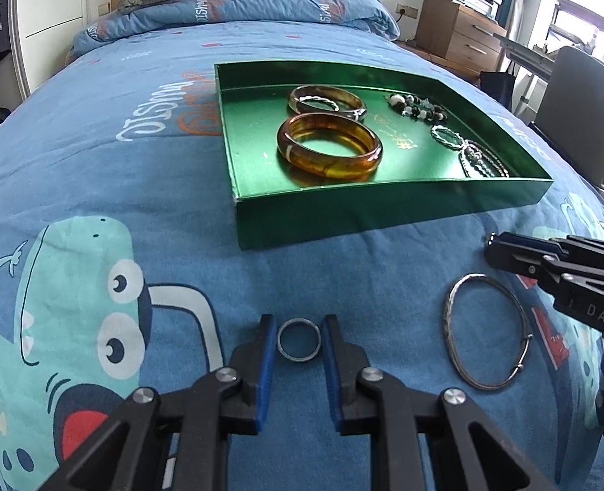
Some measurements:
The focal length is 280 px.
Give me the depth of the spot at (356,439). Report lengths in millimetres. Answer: 93 millimetres.
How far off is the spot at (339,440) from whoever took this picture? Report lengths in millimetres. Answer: 92 millimetres.
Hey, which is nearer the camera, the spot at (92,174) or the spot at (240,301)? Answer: The spot at (240,301).
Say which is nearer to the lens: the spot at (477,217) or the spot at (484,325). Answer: The spot at (484,325).
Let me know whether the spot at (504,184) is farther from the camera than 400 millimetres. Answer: No.
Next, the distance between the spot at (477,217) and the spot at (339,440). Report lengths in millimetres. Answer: 174 millimetres.
